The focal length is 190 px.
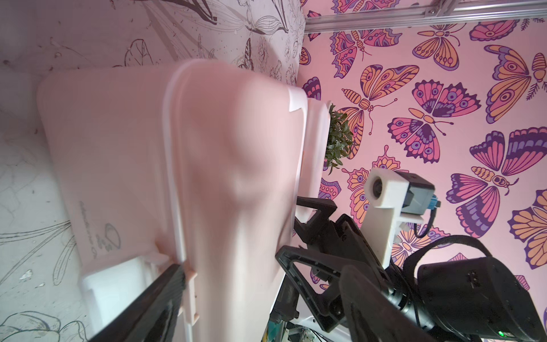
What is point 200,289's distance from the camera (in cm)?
10.7

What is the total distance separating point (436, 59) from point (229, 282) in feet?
2.665

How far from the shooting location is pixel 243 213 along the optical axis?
0.355ft

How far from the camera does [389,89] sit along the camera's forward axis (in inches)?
24.83

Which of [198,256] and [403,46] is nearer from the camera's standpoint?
[198,256]

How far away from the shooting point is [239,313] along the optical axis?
126 mm

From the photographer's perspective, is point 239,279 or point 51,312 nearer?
point 239,279

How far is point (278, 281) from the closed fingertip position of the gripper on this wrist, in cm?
12.6

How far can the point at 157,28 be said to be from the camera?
0.652 ft

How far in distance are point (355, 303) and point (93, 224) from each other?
172mm

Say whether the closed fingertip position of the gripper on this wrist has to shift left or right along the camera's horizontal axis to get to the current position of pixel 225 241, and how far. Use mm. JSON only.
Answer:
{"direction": "left", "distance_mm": 21}

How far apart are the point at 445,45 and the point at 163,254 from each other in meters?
0.856

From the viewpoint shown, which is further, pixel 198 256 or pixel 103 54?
pixel 103 54

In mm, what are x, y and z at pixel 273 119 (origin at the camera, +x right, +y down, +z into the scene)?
(6, -27, 115)

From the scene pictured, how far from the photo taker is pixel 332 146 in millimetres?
504

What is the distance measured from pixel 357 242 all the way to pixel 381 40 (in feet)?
2.312

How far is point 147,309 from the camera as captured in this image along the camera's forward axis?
0.219 feet

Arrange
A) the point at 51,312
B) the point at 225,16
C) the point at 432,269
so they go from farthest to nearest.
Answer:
1. the point at 225,16
2. the point at 432,269
3. the point at 51,312

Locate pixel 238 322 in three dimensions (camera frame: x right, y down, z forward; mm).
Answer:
(-17, 97, 128)

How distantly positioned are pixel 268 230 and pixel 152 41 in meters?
0.209

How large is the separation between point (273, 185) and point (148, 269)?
0.085 metres

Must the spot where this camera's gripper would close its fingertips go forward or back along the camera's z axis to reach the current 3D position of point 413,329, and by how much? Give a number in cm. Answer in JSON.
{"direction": "back", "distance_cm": 3.8}

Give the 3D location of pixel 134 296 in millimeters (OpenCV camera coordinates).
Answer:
(-73, 68, 107)

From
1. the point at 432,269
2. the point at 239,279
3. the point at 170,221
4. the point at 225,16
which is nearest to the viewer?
the point at 170,221

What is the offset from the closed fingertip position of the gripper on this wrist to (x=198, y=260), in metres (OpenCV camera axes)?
(-0.035, -0.004, 0.008)

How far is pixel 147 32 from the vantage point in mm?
190

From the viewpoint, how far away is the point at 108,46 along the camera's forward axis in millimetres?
163
